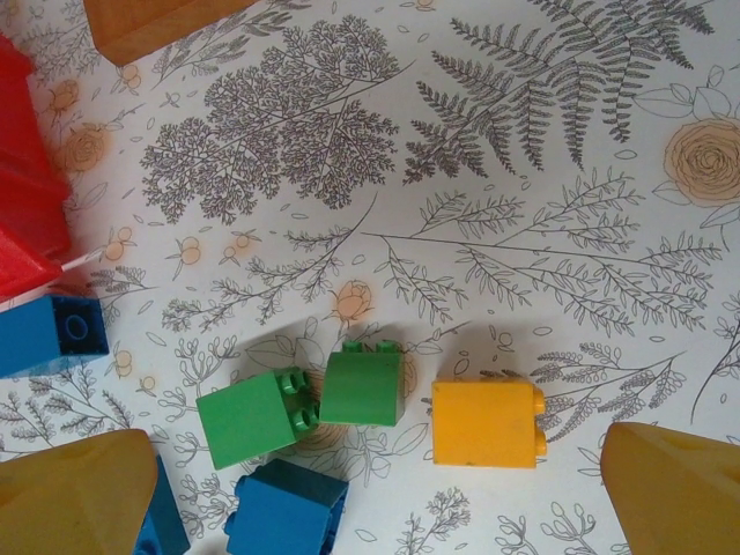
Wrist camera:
<question>If a person has spotted the blue lego @ [290, 509], is looking rightward in the picture the right advice for finding the yellow lego @ [486, 422]?</question>
<answer>Yes</answer>
<question>If this photo were mirrored horizontally, would the blue lego @ [290, 509] appear to the left or right of the yellow lego @ [486, 422]?</question>
<answer>Right</answer>
